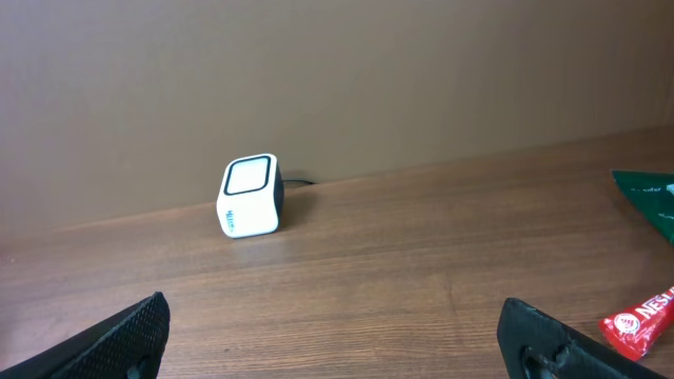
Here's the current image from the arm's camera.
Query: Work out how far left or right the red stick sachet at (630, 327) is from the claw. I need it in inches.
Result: right by 8.9 inches
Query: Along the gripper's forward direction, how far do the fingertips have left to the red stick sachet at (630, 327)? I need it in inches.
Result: roughly 4.7 inches
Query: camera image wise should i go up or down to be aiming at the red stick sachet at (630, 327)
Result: down
